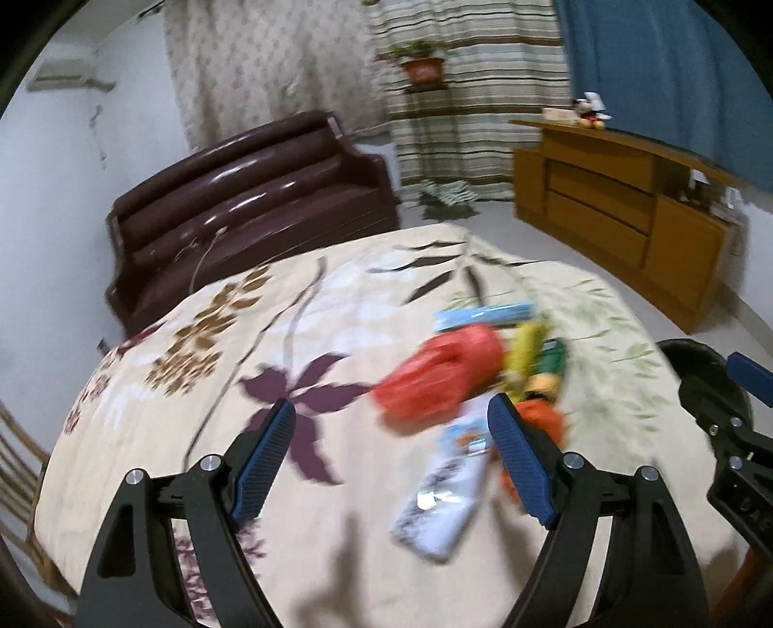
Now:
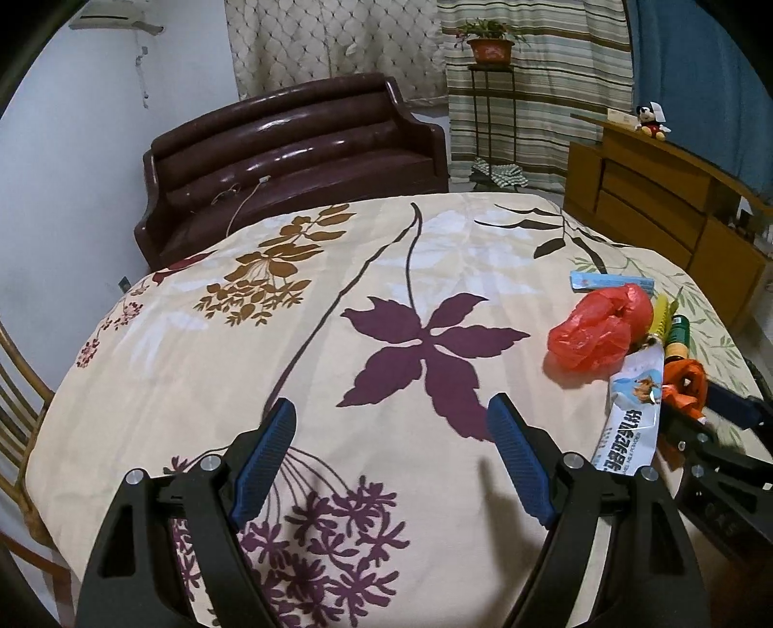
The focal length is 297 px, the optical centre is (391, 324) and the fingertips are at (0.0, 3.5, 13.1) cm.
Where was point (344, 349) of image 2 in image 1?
[235, 412]
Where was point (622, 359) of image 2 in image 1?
[455, 405]
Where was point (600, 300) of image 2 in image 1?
[430, 350]
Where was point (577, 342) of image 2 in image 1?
[395, 396]
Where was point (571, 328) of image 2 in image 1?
[391, 383]
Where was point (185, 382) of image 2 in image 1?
[140, 442]
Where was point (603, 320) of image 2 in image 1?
[425, 372]
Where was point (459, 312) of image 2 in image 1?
[318, 372]
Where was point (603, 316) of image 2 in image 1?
[425, 367]
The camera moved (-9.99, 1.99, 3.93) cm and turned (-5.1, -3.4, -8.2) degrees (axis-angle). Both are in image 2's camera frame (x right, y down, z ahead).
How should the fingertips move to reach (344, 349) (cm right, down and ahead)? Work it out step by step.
Match in image 1: (235, 412)
Lens distortion: too large to triangulate
Estimated depth ≈ 20.1 cm
Right of the camera = (x - centre x) * depth / focal length = (344 - 391) * 20.1 / 297 = -3.2 cm
Down from the camera = (y - centre y) * depth / focal length = (349 - 324) * 20.1 / 297 = 1.7 cm
From the fingertips = (right, down, depth) - fingertips = (-3.2, 1.7, 20.1) - (0.0, 3.5, 13.1) = (-3.2, -1.8, 7.0) cm
Would closing now pinch that exact spot? no
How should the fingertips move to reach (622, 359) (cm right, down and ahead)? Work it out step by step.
Match in image 1: (455, 405)
Lens distortion: too large to triangulate
Estimated depth ≈ 15.2 cm
Right of the camera ≈ 15.4 cm
Down from the camera ≈ 2.3 cm
From the fingertips = (right, down, depth) - fingertips = (15.4, 2.3, 15.2) - (0.0, 3.5, 13.1) = (15.4, -1.2, 2.1) cm
Would closing now pinch that exact spot? no
